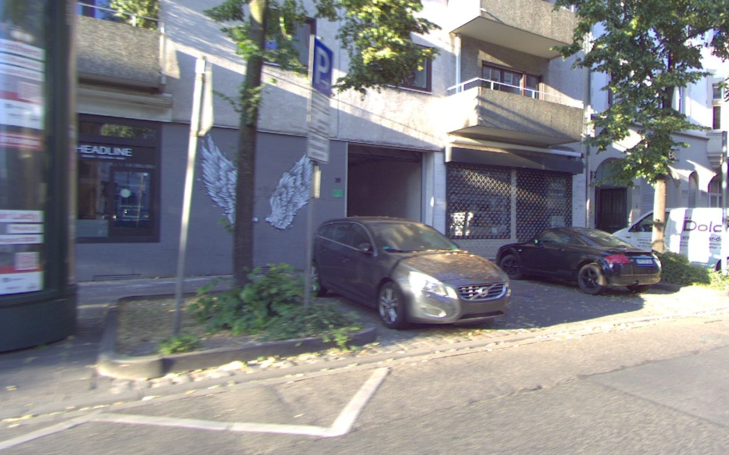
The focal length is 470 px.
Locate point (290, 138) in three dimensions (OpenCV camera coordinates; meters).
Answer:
(-1.89, -2.19, 12.05)

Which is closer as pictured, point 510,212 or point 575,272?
point 575,272

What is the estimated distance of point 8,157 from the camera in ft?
16.6

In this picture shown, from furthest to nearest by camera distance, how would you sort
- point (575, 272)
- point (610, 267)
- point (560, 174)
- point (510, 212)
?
point (560, 174) > point (510, 212) > point (575, 272) > point (610, 267)

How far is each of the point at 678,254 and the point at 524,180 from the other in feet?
28.0

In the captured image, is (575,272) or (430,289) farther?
(575,272)

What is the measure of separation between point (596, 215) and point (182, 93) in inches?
689

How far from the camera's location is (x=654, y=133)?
11.0 m

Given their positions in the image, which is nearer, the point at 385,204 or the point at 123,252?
the point at 123,252

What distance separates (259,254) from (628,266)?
8330 mm

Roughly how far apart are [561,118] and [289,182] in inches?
355

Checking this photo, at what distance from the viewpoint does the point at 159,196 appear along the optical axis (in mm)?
10742

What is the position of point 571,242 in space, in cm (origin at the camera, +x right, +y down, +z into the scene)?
(459, 32, 1008)

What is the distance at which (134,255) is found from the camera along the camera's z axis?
1052 cm

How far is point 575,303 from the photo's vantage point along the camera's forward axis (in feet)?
26.3

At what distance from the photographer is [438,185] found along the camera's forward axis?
1431cm

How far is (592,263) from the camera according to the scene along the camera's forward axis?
949 cm

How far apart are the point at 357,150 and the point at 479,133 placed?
4335 millimetres

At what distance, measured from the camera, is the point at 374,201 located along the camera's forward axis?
17.3 m

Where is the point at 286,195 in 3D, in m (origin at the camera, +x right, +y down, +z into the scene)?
(-1.99, -0.79, 12.05)

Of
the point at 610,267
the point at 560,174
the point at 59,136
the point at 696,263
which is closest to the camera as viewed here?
the point at 59,136

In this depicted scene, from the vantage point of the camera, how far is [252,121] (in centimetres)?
647

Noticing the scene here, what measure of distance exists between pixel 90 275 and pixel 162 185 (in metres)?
2.32
